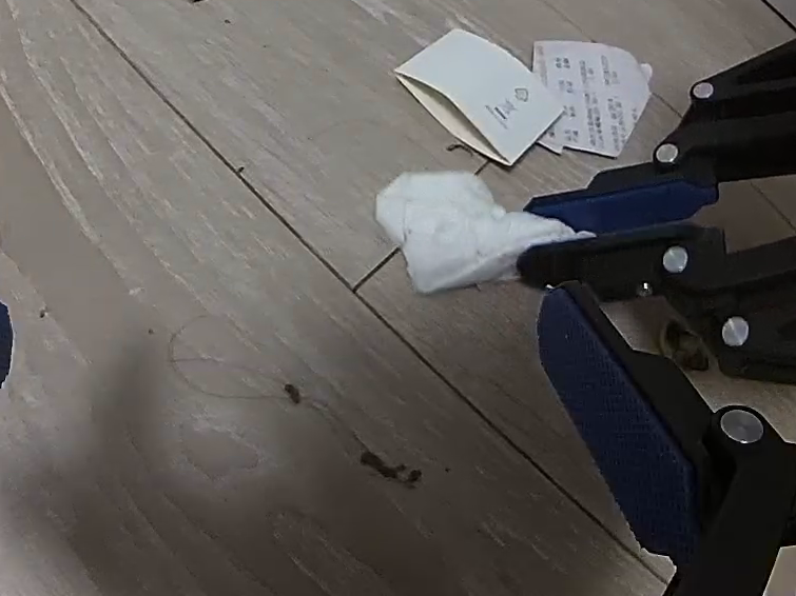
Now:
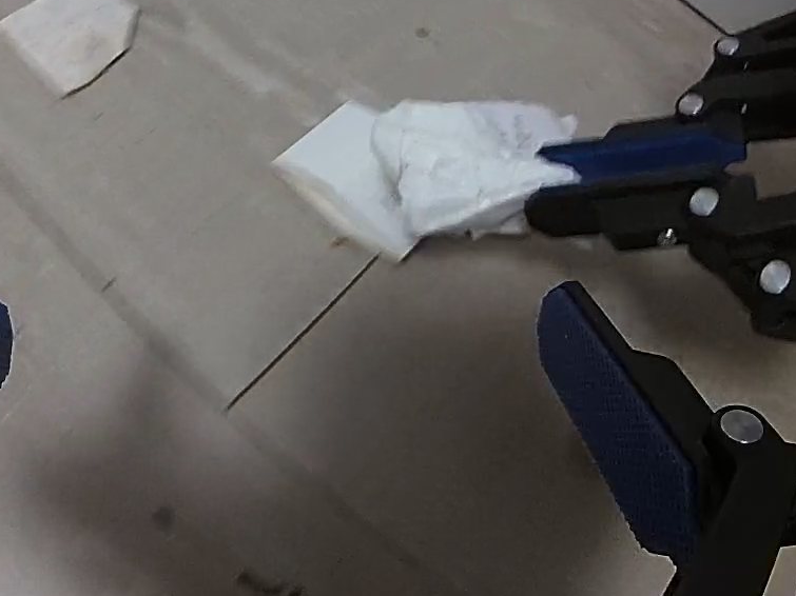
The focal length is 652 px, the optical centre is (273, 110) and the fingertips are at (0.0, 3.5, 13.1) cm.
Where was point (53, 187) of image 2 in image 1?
[184, 81]
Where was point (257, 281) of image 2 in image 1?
[381, 176]
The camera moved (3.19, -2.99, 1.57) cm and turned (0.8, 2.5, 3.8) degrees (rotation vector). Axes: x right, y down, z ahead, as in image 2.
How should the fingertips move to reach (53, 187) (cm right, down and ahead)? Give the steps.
Match in image 1: (184, 81)
Lens distortion: too large to triangulate
Depth by eye ≈ 20.5 cm
Right of the camera ≈ -7.2 cm
Down from the camera ≈ 2.5 cm
Offset = (right, down, depth) − fingertips = (-7.2, 2.5, 20.5) − (0.0, 3.5, 13.1) = (-7.2, -1.0, 7.4) cm
Is that point where the fingertips would close? no
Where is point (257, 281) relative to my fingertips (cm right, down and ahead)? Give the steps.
Match in image 1: (381, 176)
Lens distortion: small
Corrected for the turn = (381, 176) rotated by (-0.8, -2.5, -3.8) degrees = (357, 178)
Shift in y = 178 − 281 = -103 px
Pixels from centre = 178 − 110 = 68 px
Depth = (focal length × move down − pixels from centre × move ahead) / shift = (652 × (-2.99) − 68 × 1.57) / (-103) = (-1949.48 − 106.76) / (-103) = -2056.24 / (-103) = 20.0 cm
Right of the camera ≈ -0.5 cm
Down from the camera ≈ 5.4 cm
Offset = (right, down, depth) − fingertips = (-0.5, 5.4, 20.0) − (0.0, 3.5, 13.1) = (-0.5, 1.9, 6.9) cm
Is that point where the fingertips would close? no
